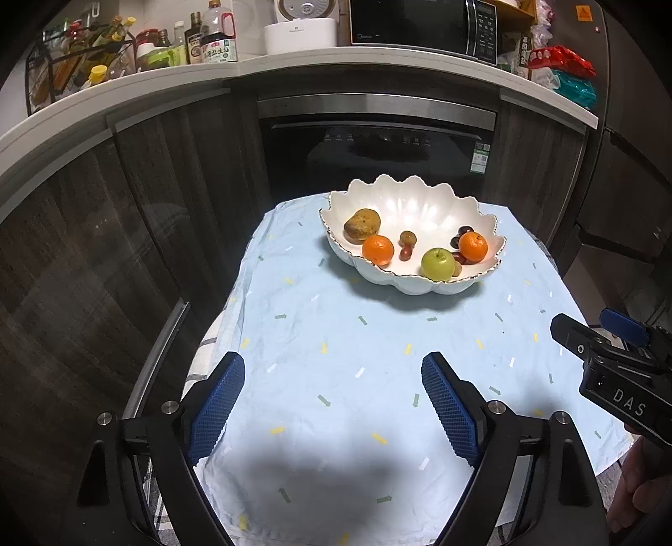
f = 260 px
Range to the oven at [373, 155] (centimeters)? Approximately 58 centimeters.
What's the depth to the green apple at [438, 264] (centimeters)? 32 centimeters, roughly.
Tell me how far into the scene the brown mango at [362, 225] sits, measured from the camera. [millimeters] It's about 387 millimeters away.
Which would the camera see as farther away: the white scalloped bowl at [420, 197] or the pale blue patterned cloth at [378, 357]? It's the white scalloped bowl.
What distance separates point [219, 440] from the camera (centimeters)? Its depth is about 21 centimeters.
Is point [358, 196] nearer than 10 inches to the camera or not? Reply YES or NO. NO
